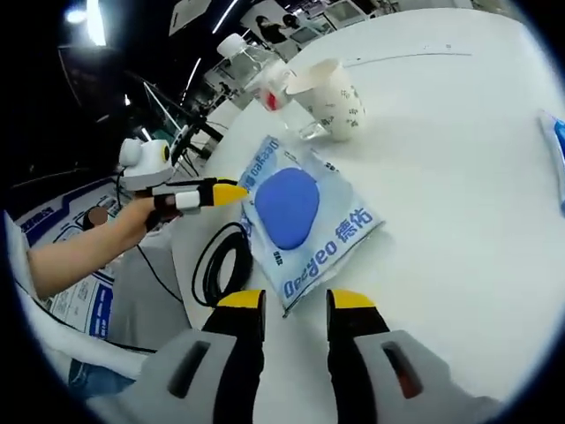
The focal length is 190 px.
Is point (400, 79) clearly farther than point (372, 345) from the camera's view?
Yes

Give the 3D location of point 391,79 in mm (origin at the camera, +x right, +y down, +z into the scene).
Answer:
(144, -181, 192)

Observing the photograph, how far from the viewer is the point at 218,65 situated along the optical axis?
154.61 inches

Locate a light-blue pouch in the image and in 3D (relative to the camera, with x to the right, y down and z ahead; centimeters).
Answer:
(296,212), at (0.5, 0.6, 17.9)

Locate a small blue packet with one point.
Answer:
(556, 150)

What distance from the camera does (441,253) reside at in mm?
89

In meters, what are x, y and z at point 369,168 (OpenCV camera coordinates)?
(0.073, -0.035, 0.160)

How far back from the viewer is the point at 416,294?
89 millimetres

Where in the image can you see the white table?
[459, 203]

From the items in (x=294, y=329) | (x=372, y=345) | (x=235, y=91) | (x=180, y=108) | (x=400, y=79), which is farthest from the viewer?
(x=235, y=91)

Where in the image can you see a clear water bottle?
(256, 74)

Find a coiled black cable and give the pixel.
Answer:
(225, 260)

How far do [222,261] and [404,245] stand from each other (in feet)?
0.753

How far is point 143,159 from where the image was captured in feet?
0.601

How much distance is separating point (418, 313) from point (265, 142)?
265 millimetres

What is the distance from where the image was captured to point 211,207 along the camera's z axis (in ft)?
1.226

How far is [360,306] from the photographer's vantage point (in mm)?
82

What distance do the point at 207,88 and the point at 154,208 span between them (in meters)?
5.754

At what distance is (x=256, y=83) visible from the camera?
0.173 meters

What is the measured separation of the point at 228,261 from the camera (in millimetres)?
238

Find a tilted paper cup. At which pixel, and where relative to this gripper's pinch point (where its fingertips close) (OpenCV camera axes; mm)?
(331, 97), offset (25, -154, 18)

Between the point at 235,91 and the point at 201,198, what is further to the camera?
the point at 235,91

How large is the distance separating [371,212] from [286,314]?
97mm
